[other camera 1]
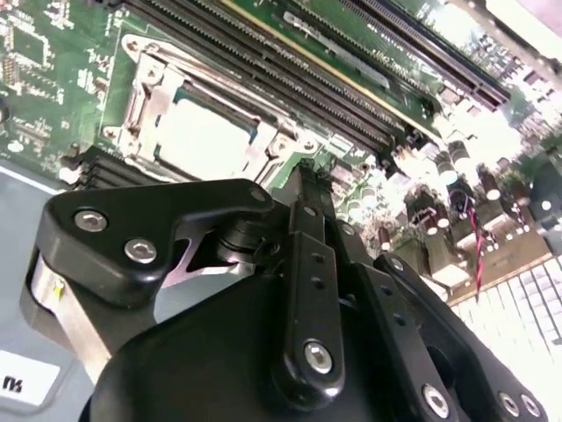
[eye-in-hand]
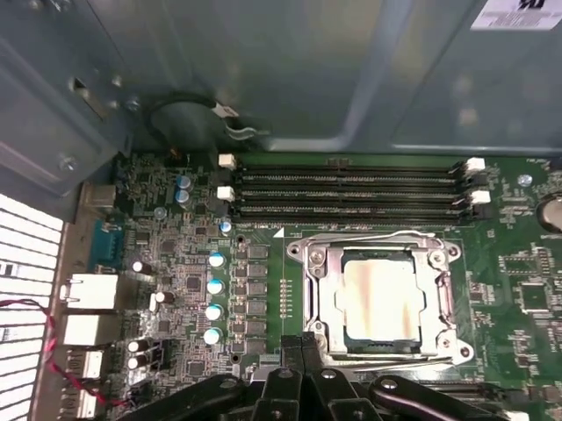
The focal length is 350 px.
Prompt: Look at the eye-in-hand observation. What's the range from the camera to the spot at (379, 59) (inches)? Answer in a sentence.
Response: From the look of it, the spot at (379, 59) is 5.7 inches from the camera.

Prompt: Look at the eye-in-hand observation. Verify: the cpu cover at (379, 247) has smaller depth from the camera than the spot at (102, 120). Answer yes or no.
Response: no

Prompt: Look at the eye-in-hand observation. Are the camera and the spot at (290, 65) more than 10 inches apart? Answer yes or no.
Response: no

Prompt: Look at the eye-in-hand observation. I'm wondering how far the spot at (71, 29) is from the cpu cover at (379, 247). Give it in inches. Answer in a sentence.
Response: A straight line from the cpu cover at (379, 247) to the spot at (71, 29) would be 6.9 inches long.

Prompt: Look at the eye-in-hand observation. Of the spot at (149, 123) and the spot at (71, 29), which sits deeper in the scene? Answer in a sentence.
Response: Measured from the camera, the farther of the spot at (149, 123) and the spot at (71, 29) is the spot at (149, 123).

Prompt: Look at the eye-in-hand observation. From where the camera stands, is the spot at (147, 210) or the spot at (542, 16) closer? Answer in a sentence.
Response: Of the spot at (147, 210) and the spot at (542, 16), the shallower in depth is the spot at (542, 16).

